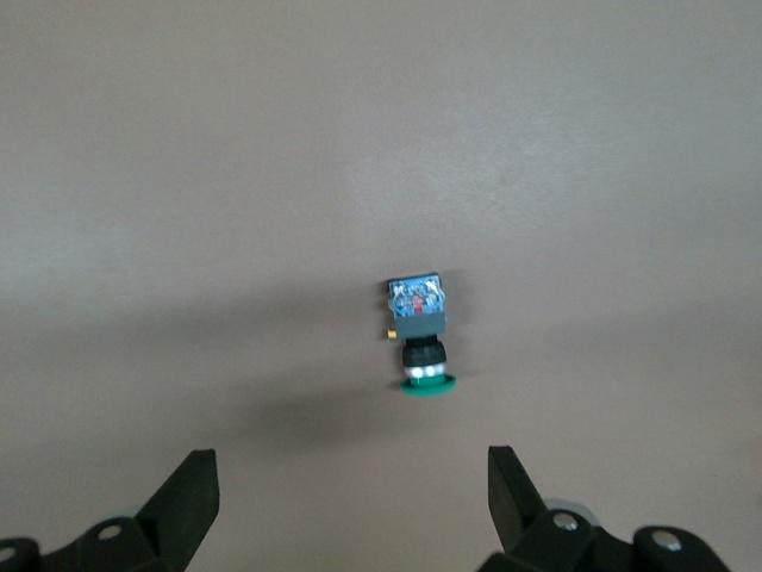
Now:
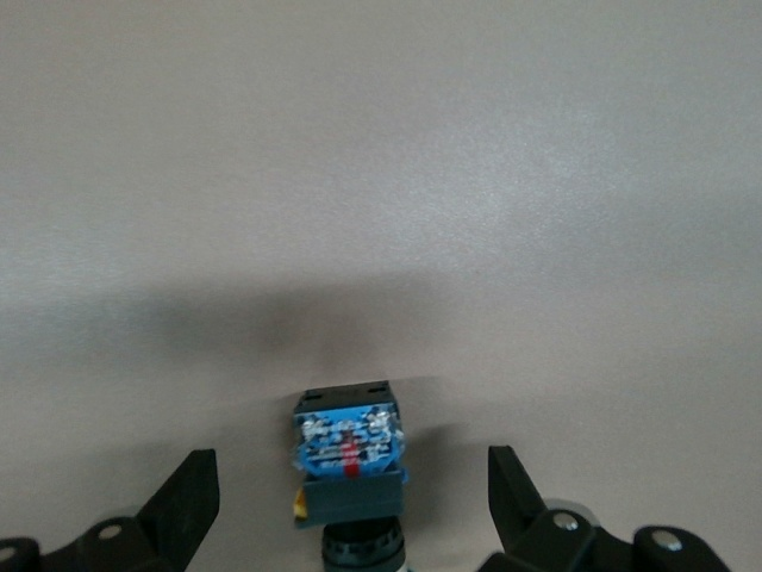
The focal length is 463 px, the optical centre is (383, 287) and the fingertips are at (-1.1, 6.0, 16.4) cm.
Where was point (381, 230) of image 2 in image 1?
[428, 189]
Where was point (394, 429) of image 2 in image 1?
[439, 289]
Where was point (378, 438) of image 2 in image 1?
[432, 294]
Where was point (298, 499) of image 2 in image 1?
[390, 328]
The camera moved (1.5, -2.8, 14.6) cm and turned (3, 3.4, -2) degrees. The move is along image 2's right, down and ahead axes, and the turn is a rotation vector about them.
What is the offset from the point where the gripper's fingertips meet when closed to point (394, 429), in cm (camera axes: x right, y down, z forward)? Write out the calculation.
Same point in image 1: (439, 289)
Lens distortion: small
Corrected for the turn = (439, 289) rotated by (-3, -3.4, 2) degrees = (411, 315)
Parallax in y = 315 − 429 = -114 px
Pixels from centre = 315 − 287 = 28 px
Depth = (focal length × move down − pixels from centre × move ahead) / parallax = (463 × (-2.8) − 28 × 14.6) / (-114) = (-1296.4 − 408.8) / (-114) = -1705.2 / (-114) = 15.0 cm
Right of the camera = (x − centre x) × depth / focal length = (394 − 383) × 15.0 / 463 = 0.4 cm
Down from the camera = (y − centre y) × depth / focal length = (429 − 287) × 15.0 / 463 = 4.6 cm
From the fingertips = (right, down, depth) − fingertips = (0.4, 4.6, 15.0) − (-1.1, 6.0, 16.4) = (1.5, -1.4, -1.4) cm
Between the fingers? maybe
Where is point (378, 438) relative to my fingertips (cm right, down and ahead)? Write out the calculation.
Same point in image 1: (432, 294)
Lens distortion: small
Corrected for the turn = (432, 294) rotated by (-3, -3.4, 2) degrees = (404, 319)
Parallax in y = 319 − 438 = -119 px
Pixels from centre = 319 − 287 = 32 px
Depth = (focal length × move down − pixels from centre × move ahead) / parallax = (463 × (-2.8) − 32 × 14.6) / (-119) = (-1296.4 − 467.2) / (-119) = -1763.6 / (-119) = 14.8 cm
Right of the camera = (x − centre x) × depth / focal length = (378 − 383) × 14.8 / 463 = -0.2 cm
Down from the camera = (y − centre y) × depth / focal length = (438 − 287) × 14.8 / 463 = 4.8 cm
From the fingertips = (right, down, depth) − fingertips = (-0.2, 4.8, 14.8) − (-1.1, 6.0, 16.4) = (0.9, -1.2, -1.6) cm
Between the fingers? maybe
